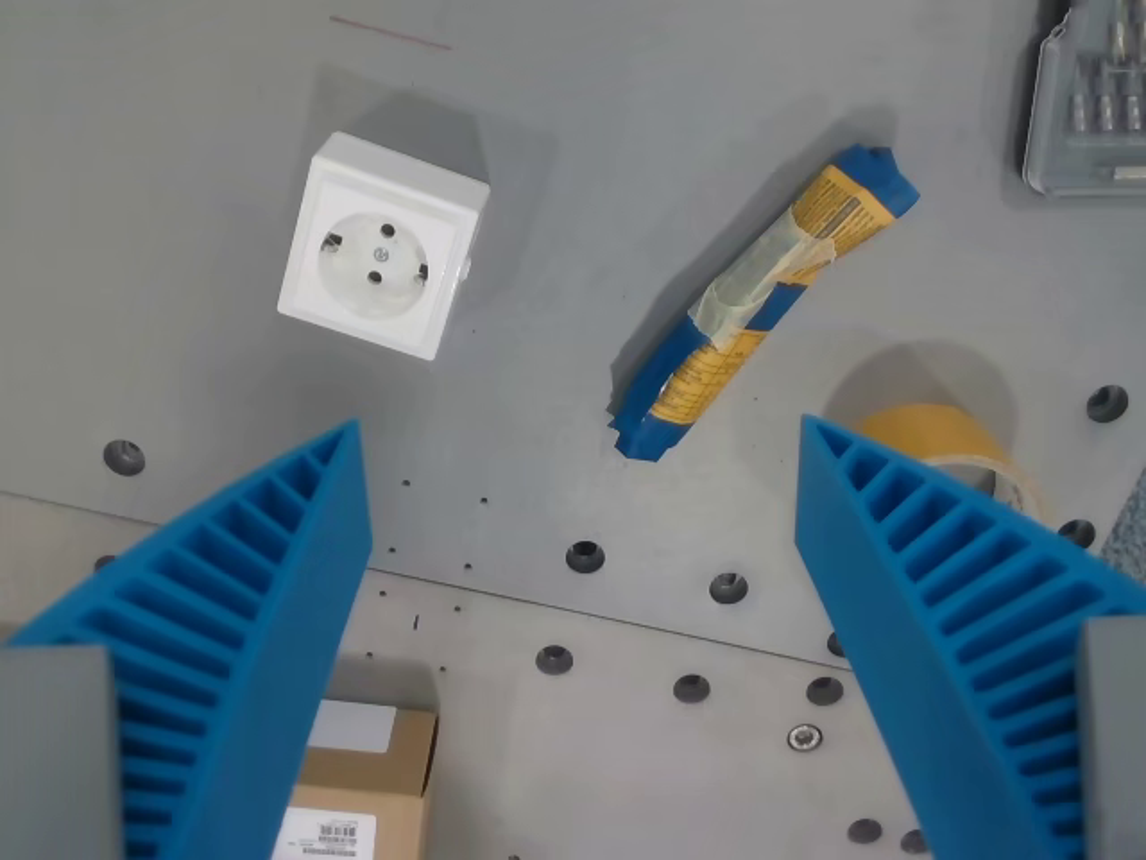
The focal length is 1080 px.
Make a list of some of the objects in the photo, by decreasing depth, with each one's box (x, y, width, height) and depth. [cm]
cardboard box: [272, 701, 165, 159]; 48.7 cm
yellow tape roll: [858, 405, 188, 116]; 44.6 cm
gray screwdriver bit case: [1024, 0, 122, 197]; 41.0 cm
white power socket: [278, 133, 211, 227]; 41.0 cm
blue and yellow packet: [611, 145, 308, 317]; 40.2 cm

